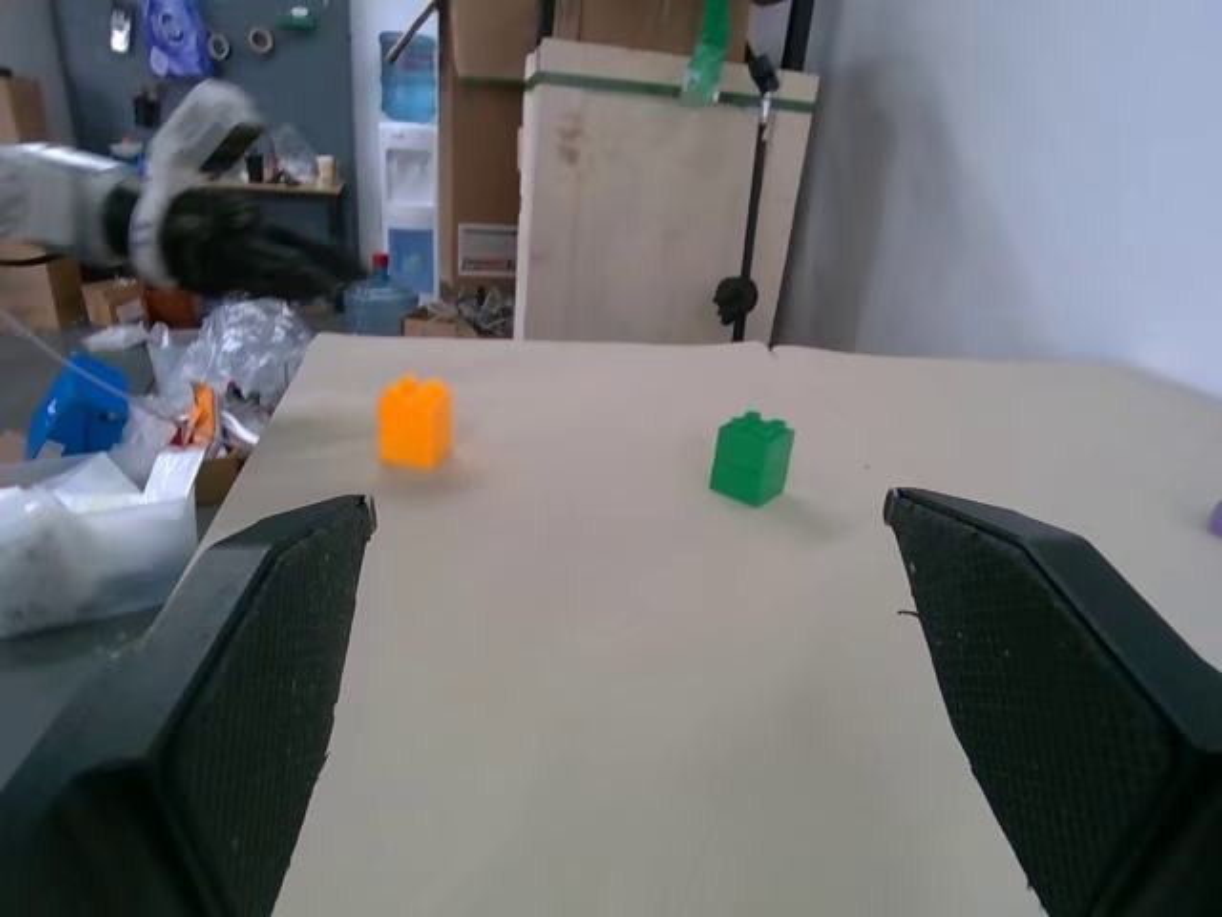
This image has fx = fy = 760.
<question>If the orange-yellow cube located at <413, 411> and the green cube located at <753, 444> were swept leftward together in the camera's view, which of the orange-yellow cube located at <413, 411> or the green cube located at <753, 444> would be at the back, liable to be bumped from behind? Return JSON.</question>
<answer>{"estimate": "the green cube"}</answer>
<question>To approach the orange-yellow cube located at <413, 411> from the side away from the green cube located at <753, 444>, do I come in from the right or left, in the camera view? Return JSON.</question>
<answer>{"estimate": "left"}</answer>
